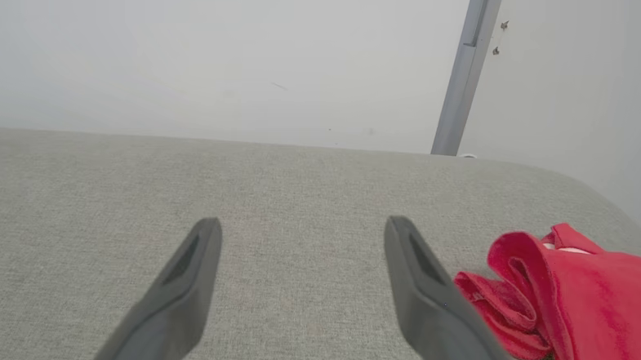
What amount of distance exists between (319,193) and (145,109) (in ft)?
1.234

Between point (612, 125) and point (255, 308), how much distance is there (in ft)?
2.628

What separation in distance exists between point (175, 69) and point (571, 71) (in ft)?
2.151

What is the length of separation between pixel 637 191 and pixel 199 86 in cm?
89.2

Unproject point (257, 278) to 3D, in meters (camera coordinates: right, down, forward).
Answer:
(-0.041, 0.064, 0.265)

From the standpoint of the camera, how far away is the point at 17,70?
0.545 m

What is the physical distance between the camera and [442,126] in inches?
27.25

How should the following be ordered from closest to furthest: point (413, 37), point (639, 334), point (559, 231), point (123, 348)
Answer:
point (123, 348)
point (639, 334)
point (559, 231)
point (413, 37)

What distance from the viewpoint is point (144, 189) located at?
0.336 meters

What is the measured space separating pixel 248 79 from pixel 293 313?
42.7 cm

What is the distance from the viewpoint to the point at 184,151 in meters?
0.412

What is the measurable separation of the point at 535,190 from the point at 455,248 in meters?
0.178

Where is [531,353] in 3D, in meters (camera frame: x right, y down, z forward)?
(0.118, 0.097, 0.237)

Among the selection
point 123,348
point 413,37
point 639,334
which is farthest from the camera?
point 413,37

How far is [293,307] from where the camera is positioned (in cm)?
25.0

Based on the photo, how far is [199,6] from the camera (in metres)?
0.530

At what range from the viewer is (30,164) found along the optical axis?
354mm

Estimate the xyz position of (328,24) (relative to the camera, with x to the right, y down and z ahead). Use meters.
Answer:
(0.012, -0.221, 0.563)

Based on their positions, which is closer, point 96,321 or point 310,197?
point 96,321

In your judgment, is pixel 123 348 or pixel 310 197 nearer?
pixel 123 348

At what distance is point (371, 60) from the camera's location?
23.56 inches

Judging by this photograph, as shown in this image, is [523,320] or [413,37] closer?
[523,320]

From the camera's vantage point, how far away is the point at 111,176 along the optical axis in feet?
1.139
